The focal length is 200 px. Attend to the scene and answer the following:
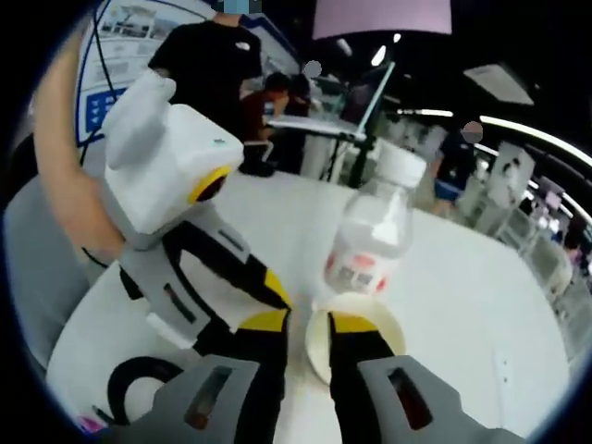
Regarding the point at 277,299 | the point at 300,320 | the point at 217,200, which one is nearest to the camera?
the point at 277,299

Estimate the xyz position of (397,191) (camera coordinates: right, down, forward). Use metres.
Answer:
(0.058, -0.022, 0.114)

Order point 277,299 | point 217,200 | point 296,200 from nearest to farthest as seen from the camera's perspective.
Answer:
point 277,299 → point 217,200 → point 296,200

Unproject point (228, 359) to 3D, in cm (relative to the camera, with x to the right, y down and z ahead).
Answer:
(-3.0, 5.2, 5.9)

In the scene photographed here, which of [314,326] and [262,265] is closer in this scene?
[314,326]

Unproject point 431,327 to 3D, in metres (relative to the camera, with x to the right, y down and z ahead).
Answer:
(0.169, 0.137, 0.198)

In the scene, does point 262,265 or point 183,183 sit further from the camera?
point 262,265

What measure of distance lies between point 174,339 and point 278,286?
0.361 ft

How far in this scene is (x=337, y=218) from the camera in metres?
0.383

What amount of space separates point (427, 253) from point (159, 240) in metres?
0.422

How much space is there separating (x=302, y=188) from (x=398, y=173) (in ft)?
1.235

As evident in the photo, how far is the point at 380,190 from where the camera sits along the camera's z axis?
121 mm

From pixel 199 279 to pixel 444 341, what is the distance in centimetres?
32.5

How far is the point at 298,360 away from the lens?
0.501 ft

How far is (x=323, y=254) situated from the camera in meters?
0.287

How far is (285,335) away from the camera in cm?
8.6

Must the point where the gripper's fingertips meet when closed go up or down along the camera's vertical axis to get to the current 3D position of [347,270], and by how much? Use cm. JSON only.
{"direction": "up", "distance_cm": 2.3}

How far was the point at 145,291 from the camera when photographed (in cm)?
7.4

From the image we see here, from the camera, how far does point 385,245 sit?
123mm

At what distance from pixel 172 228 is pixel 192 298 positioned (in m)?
0.047

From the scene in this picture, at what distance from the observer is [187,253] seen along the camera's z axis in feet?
0.753

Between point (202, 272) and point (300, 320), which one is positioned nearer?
point (300, 320)

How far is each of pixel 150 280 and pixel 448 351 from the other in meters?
0.313

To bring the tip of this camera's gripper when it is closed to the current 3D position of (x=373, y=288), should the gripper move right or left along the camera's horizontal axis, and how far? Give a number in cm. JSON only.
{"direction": "right", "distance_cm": 4.1}

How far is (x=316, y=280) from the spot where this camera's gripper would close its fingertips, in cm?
11.6

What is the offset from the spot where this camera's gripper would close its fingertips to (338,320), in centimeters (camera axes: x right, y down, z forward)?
(0.6, -0.3, -3.0)

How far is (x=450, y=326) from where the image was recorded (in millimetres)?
199
